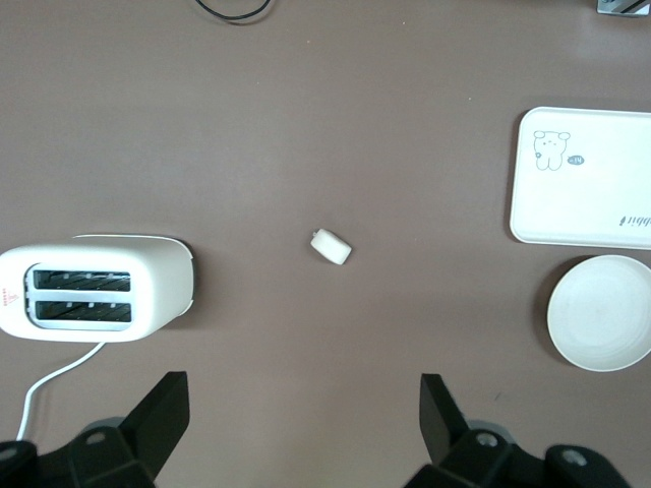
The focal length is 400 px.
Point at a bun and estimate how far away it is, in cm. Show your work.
Location: (331, 246)
Edge pixels: (312, 233), (347, 258)
Size in pixels = √((347 − 312)² + (258 − 233)²) = 43 px
True size ≈ 7.1 cm
Depth = focal length × true size / size in pixels = 400 × 7.1 / 43 = 66.0 cm
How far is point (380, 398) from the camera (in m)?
0.697
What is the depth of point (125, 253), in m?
0.519
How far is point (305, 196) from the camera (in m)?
0.662
